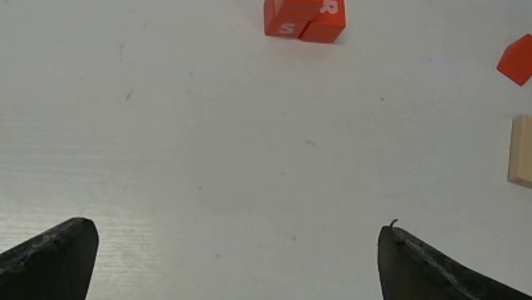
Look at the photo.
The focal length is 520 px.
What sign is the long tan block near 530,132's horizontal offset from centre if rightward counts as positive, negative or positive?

positive

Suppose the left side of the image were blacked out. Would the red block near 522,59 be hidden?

no

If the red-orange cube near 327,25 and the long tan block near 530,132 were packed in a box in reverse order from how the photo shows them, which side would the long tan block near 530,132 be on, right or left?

left

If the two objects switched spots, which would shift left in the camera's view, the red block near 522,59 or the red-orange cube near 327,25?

the red block

